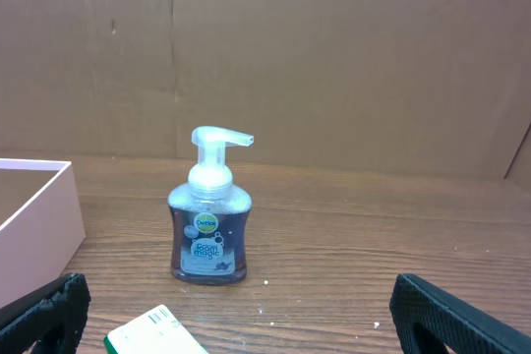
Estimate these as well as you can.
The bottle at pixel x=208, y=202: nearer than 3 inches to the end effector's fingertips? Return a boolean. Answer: False
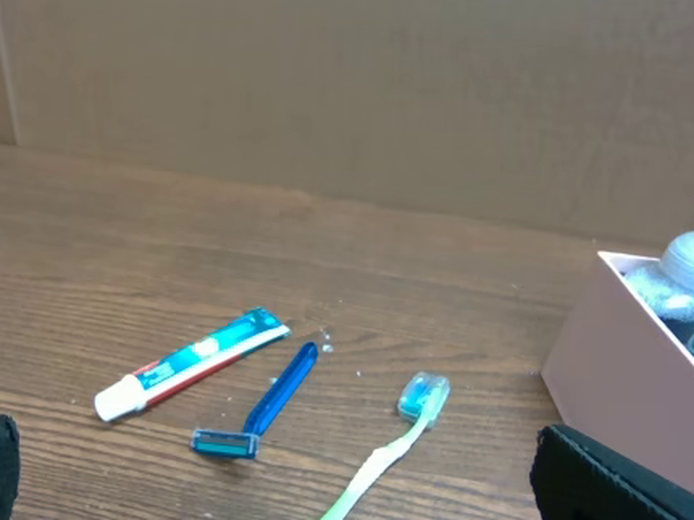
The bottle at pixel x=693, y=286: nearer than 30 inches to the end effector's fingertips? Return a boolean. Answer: True
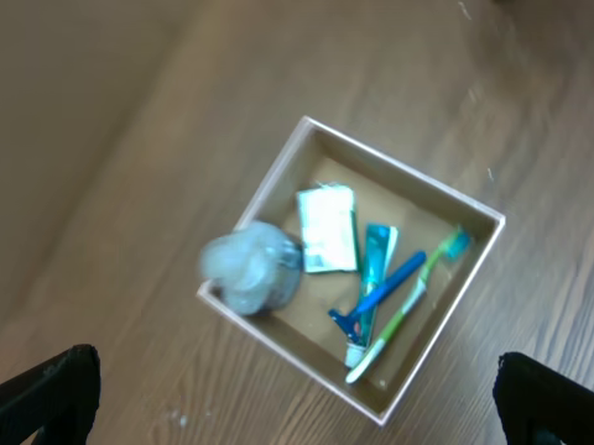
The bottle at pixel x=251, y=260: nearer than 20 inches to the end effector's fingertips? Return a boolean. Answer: True
